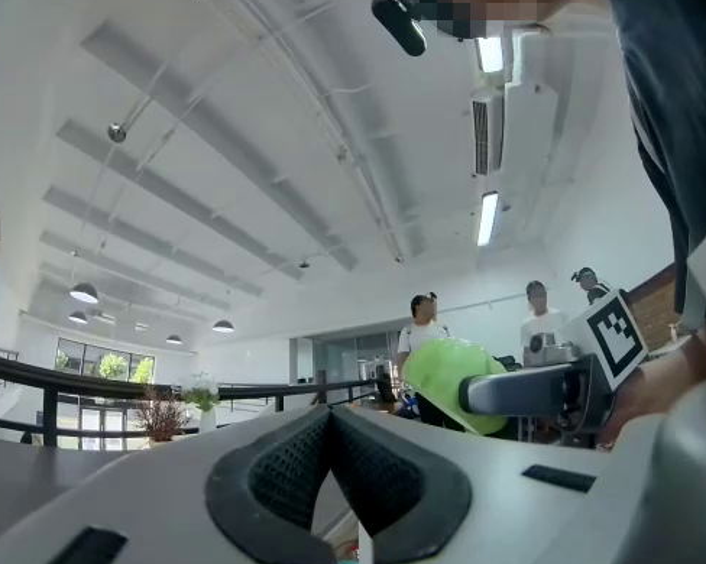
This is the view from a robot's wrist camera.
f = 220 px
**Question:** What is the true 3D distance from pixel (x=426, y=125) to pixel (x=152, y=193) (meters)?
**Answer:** 3.84

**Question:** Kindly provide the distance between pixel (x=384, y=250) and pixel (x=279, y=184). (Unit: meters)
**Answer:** 2.54

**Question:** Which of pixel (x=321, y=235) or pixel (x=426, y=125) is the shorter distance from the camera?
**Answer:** pixel (x=426, y=125)

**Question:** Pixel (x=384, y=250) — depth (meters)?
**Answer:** 4.66

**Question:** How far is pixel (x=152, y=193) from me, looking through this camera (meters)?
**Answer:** 2.42

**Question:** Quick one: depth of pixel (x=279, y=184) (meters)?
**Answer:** 2.93

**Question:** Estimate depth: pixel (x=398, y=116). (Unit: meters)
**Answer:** 2.11

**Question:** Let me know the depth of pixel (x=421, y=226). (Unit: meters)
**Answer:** 3.93

